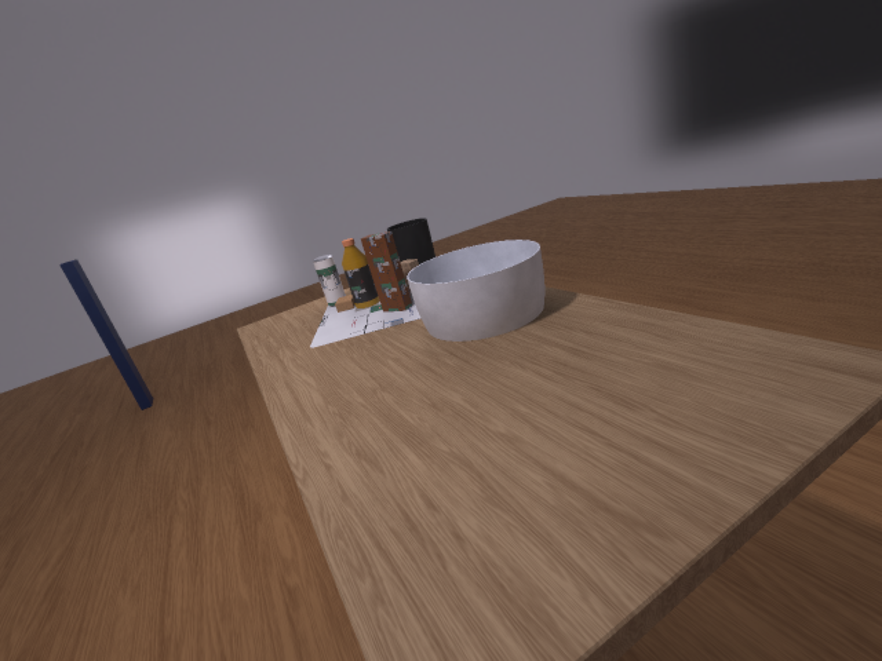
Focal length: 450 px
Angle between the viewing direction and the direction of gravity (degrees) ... 69
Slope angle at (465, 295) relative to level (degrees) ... 89
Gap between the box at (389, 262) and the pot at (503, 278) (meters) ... 0.100
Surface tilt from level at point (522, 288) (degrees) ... 87
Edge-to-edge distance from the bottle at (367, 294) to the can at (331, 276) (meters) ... 0.064
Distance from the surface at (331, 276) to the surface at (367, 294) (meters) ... 0.136
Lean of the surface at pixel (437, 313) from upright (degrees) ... 5
